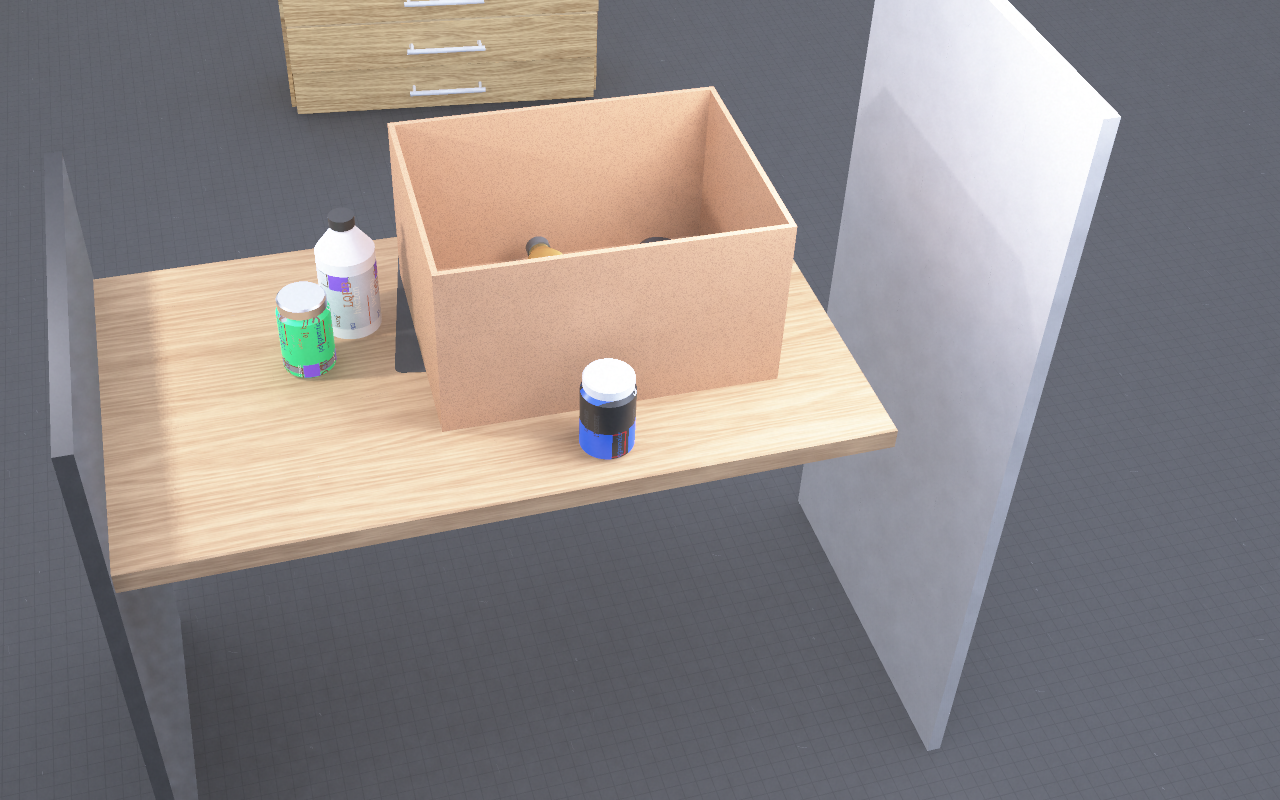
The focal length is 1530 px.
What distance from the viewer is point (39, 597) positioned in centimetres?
238.1

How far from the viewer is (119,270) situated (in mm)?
2997

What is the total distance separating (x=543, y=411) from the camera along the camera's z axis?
5.718ft

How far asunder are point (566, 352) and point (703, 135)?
1.274 ft

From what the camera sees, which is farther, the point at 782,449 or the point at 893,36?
the point at 893,36

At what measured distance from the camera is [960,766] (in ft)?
7.262

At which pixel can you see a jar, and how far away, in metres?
(607, 409), 1.640 metres

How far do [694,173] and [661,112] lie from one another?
10.7 cm

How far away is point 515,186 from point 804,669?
0.904 m

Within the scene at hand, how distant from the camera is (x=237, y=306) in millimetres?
1873

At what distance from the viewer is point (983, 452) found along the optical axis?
74.59 inches

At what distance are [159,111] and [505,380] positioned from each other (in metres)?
2.061

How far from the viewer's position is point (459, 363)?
5.451ft

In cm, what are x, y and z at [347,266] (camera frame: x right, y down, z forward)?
(-33.7, -15.4, 176.3)

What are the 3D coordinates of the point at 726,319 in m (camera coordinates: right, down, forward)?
(0.097, -0.091, 1.726)

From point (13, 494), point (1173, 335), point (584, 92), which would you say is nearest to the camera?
point (13, 494)

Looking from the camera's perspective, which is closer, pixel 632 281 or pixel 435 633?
pixel 632 281

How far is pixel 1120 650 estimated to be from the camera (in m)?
2.384
